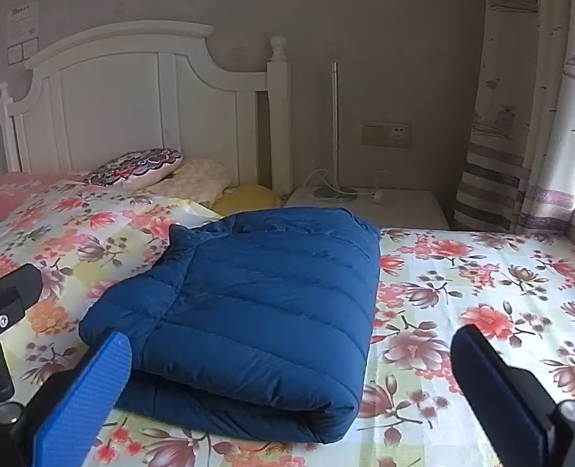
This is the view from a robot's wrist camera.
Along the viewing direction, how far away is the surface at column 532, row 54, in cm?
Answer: 81.8 cm
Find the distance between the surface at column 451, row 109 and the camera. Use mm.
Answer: 1253 mm
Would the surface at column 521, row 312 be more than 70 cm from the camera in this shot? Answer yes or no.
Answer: No
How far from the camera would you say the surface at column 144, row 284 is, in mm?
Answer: 357 mm
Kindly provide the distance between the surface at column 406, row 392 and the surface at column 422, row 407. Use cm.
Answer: 2.6 cm
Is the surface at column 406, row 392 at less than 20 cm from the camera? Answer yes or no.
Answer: No
